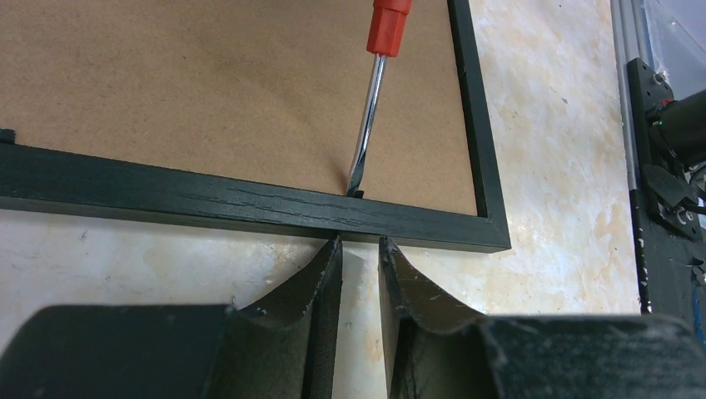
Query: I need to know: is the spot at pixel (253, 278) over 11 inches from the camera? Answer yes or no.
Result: no
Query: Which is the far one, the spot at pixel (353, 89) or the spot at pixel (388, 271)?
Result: the spot at pixel (353, 89)
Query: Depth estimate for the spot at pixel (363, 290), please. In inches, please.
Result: 6.1 inches
